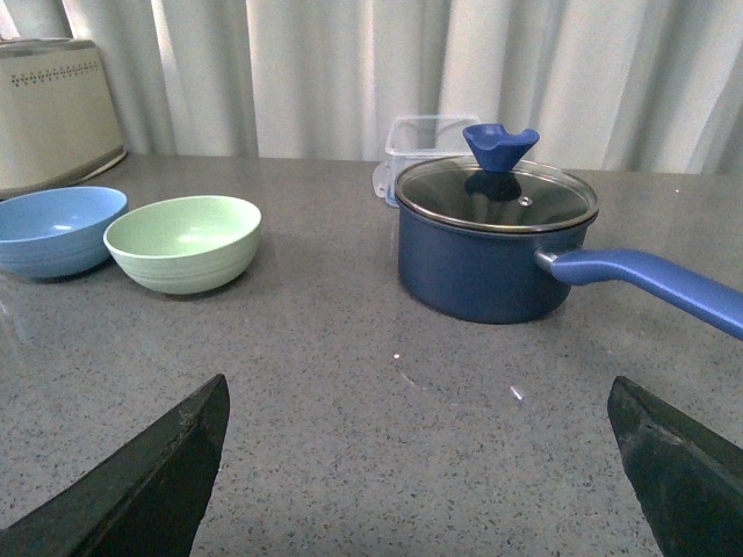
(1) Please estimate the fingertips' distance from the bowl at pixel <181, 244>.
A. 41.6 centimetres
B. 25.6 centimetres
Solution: A. 41.6 centimetres
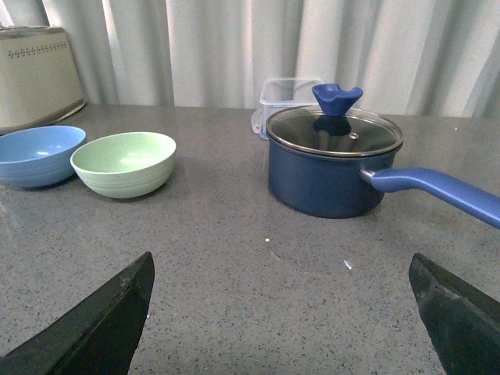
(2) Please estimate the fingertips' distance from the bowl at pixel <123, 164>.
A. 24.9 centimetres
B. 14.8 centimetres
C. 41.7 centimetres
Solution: C. 41.7 centimetres
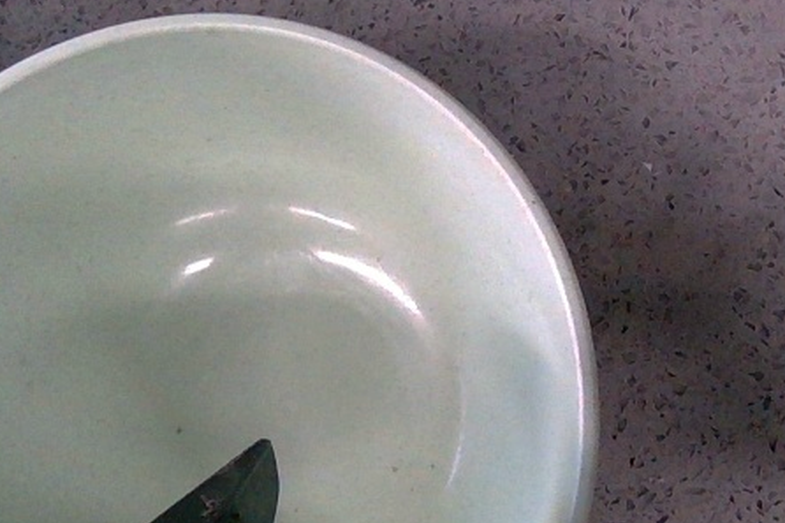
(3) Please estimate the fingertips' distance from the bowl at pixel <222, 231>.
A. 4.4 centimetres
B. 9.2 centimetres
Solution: B. 9.2 centimetres
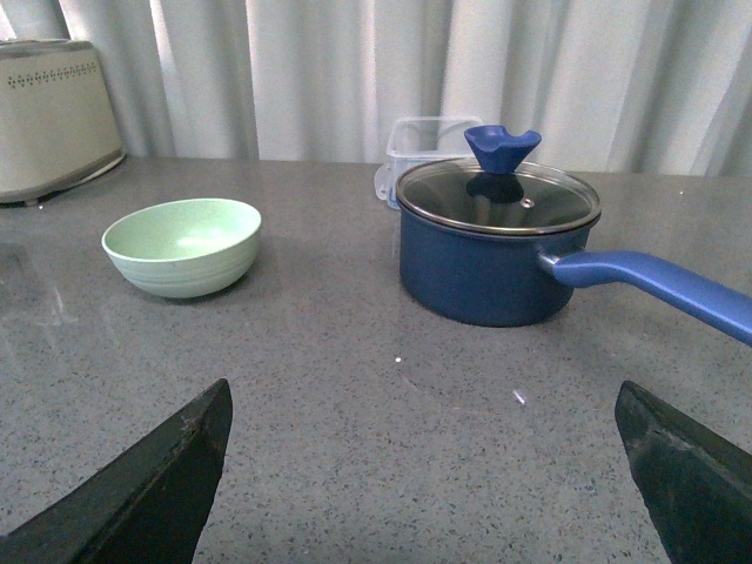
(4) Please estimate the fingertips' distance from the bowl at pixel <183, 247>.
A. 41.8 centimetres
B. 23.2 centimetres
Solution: A. 41.8 centimetres
